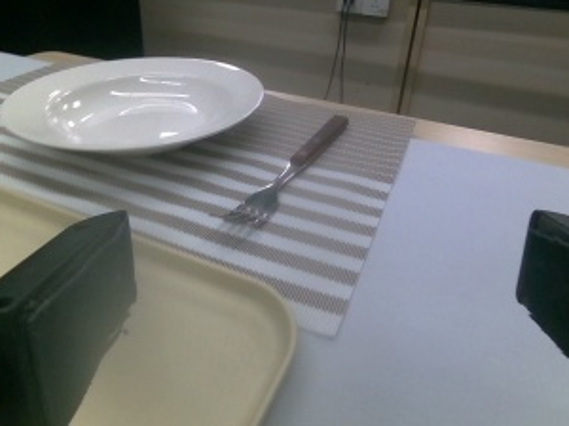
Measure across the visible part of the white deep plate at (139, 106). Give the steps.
Actual size ≈ 19.9 cm
Edge pixels: (0, 117), (261, 97)
Size in pixels = √((261 − 0)² + (117 − 97)²) = 262 px
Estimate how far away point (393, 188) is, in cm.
30.4
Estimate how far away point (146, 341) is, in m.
0.184
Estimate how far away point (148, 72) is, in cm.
42.3
